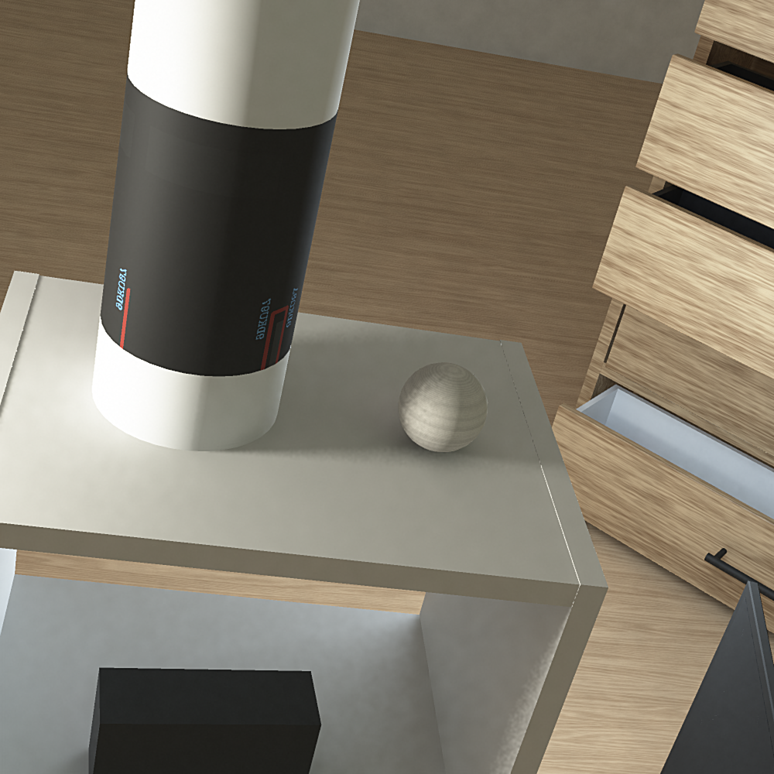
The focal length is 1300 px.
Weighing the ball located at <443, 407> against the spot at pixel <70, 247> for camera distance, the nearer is the ball located at <443, 407>.
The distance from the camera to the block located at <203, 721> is 65 centimetres.
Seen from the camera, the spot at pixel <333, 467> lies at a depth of 60 centimetres.
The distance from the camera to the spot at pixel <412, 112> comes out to 301 centimetres.
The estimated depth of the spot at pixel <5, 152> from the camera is 235 centimetres.
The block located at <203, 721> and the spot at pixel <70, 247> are 156 centimetres apart.
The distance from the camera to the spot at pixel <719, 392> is 165 centimetres.
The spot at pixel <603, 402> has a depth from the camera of 178 centimetres.
